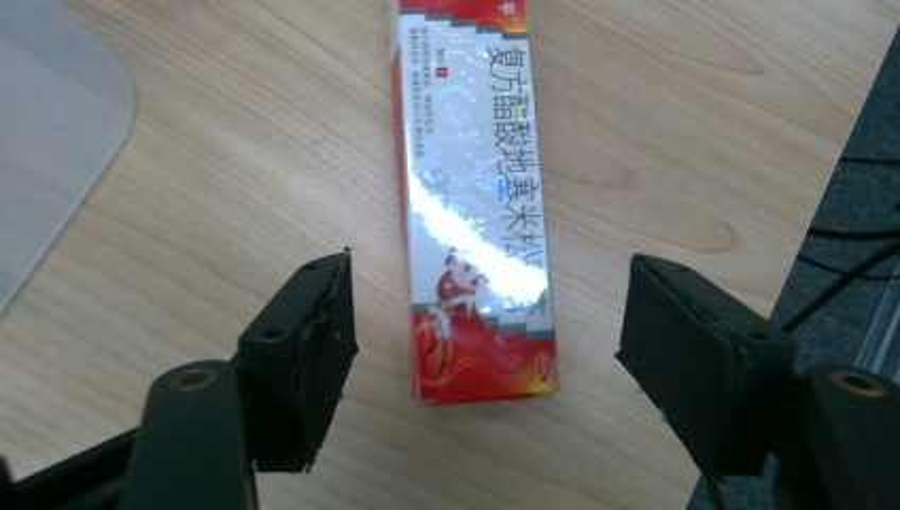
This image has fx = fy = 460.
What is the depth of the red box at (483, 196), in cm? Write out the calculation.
Real size ~ 4.1 cm
Opposite edges: (401, 204), (541, 192)
Apparent size = sqrt((541 - 401)**2 + (204 - 192)**2) = 141 px
Distance = focal length * real size / apparent size = 460 * 4.1 / 141 = 13.4 cm
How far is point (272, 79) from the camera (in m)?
0.160
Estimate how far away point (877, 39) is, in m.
0.171
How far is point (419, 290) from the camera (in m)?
0.129
